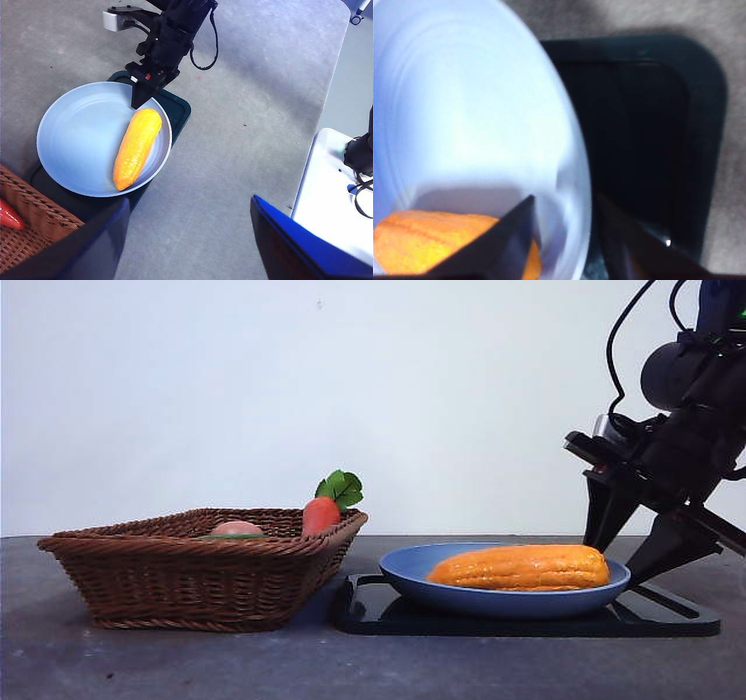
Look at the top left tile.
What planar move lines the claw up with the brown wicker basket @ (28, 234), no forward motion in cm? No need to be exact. Left by 22 cm; down by 17 cm.
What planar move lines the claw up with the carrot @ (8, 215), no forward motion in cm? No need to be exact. Left by 24 cm; down by 14 cm.
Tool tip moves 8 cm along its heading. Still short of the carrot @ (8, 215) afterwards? Yes.
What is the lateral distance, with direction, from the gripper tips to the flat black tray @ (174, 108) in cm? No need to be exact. Left by 3 cm.
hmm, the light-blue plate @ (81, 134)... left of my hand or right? Left.
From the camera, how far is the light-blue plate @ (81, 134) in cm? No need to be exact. 44 cm.
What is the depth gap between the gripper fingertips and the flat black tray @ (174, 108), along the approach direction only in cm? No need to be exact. 38 cm.
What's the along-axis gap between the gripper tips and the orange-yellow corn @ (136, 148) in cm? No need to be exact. 28 cm.
